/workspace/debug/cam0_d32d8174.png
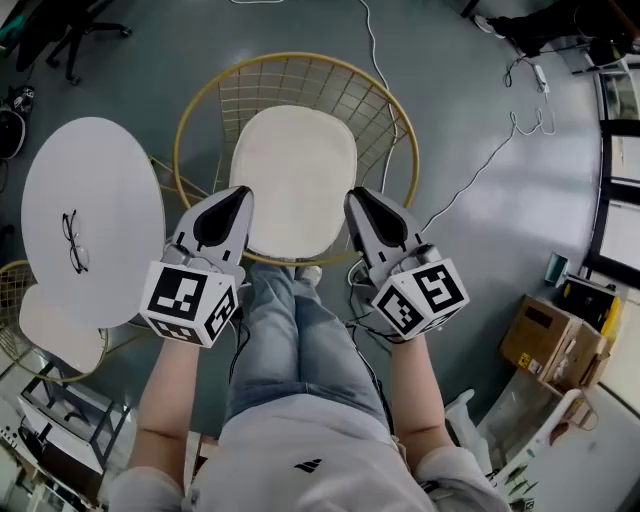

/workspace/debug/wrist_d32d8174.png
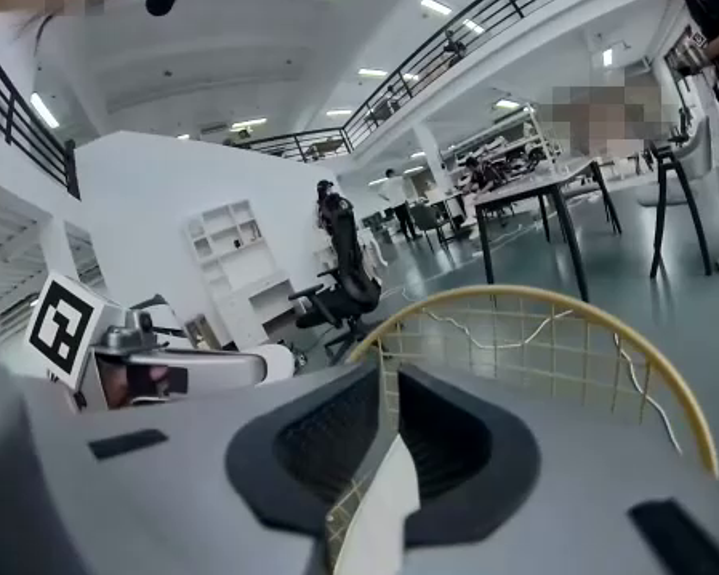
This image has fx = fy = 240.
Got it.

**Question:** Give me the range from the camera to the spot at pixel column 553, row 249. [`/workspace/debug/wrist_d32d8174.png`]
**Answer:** ~1.69 meters.

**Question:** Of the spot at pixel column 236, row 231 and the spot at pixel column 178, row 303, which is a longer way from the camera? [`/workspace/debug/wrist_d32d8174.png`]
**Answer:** The spot at pixel column 236, row 231.

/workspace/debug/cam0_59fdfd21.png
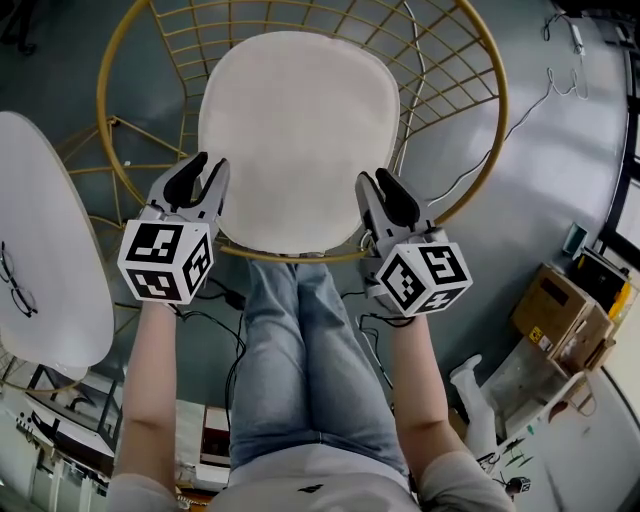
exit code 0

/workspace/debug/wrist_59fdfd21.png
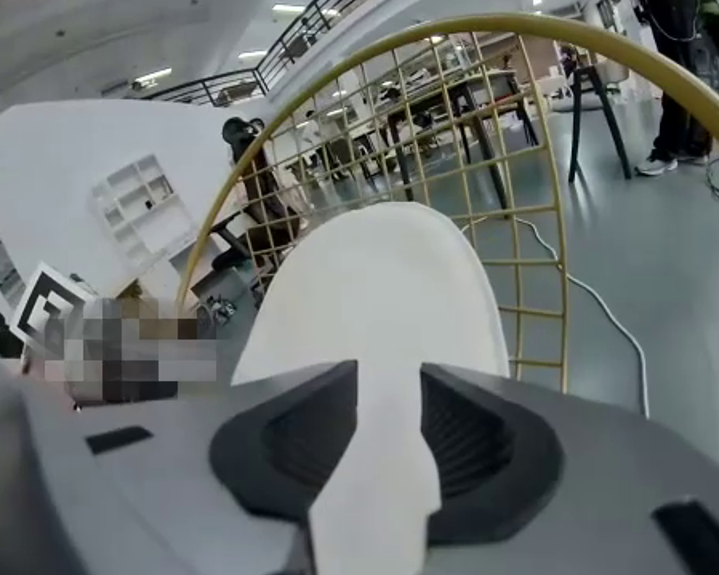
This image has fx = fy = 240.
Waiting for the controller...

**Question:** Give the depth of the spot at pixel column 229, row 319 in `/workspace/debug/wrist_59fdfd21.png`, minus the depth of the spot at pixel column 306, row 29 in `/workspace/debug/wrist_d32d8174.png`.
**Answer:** -1.41 meters.

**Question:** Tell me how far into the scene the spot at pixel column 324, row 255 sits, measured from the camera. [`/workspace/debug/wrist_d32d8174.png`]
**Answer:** ~3.69 meters.

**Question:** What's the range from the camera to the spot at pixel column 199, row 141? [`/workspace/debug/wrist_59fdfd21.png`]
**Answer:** ~2.70 meters.

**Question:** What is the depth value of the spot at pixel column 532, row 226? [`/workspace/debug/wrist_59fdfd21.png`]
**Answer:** ~0.90 meters.

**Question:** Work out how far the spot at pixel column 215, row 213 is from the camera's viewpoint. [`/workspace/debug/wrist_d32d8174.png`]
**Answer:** ~2.82 meters.

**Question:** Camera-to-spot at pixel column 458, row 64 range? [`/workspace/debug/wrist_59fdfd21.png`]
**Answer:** ~2.41 meters.

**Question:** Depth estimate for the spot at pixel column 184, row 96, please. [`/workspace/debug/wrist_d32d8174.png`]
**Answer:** ~3.71 meters.

